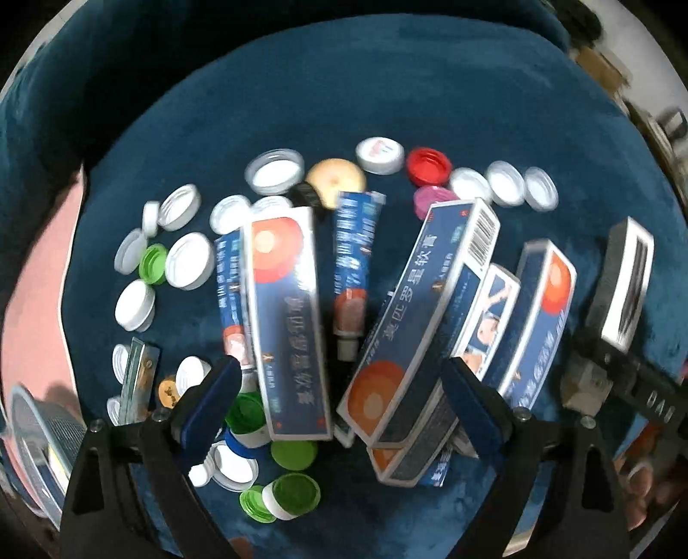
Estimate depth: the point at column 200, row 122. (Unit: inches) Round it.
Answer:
9 inches
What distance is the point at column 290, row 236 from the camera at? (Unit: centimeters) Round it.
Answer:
14 centimeters
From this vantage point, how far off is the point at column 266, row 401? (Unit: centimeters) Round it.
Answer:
13 centimeters
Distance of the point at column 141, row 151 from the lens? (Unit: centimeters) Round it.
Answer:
23 centimeters
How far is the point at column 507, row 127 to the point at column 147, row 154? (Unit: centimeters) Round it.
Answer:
41 centimeters
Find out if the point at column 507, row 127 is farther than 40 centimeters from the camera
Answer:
no
